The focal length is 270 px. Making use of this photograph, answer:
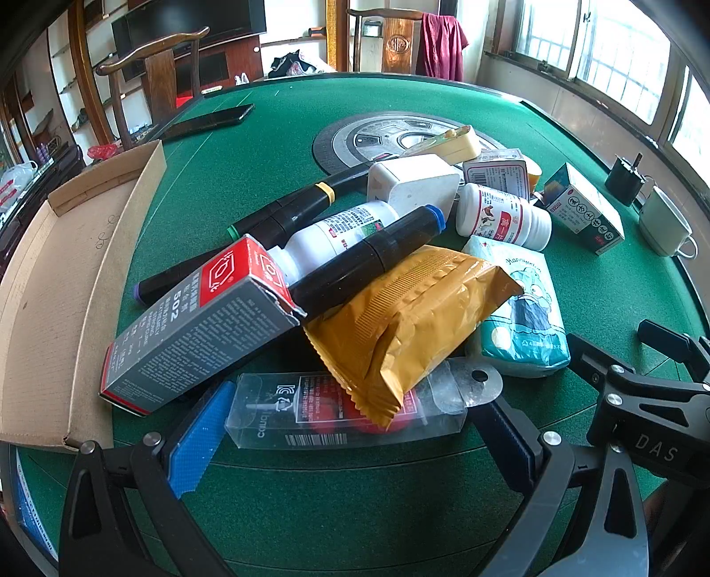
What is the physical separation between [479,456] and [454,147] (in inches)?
7.62

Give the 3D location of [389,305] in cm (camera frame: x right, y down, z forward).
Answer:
(1.3, 0.2, 9.5)

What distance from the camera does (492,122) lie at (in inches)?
12.82

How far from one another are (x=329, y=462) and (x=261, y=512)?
0.040 metres

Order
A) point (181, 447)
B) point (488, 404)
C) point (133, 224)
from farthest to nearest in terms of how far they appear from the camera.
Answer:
point (133, 224) > point (488, 404) > point (181, 447)

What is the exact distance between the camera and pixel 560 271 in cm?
16.0

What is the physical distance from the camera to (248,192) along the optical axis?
20.1cm

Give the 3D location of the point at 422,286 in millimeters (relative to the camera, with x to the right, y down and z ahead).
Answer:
(26, -5, 98)

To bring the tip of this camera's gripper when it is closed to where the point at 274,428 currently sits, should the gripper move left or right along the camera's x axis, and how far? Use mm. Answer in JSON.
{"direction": "left", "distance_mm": 28}

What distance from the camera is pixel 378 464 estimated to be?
0.331ft

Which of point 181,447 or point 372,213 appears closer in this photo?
point 181,447

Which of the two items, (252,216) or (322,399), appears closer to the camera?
(322,399)

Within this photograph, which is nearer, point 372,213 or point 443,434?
point 443,434

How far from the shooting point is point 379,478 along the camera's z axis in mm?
98

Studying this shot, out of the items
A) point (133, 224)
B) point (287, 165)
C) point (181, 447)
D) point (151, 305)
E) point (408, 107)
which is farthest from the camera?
point (408, 107)

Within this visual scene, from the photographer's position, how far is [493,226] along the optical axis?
0.145 metres

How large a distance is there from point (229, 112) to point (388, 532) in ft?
1.625

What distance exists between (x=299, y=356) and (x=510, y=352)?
0.098 meters

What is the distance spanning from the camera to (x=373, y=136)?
0.256m

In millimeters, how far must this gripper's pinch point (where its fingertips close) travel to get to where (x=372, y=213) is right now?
79

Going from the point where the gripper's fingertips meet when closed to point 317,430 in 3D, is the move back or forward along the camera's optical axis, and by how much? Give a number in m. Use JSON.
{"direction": "back", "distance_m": 0.040}

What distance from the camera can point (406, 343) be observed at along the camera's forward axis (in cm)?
8.8

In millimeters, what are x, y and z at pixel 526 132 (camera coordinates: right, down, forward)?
(292, -284, 327)

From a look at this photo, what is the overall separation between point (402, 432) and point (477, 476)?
0.047 metres

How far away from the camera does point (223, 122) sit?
11.46 inches

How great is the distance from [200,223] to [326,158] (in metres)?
0.127

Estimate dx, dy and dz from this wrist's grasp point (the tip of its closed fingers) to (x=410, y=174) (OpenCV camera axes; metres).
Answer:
(0.031, -0.103, 0.004)
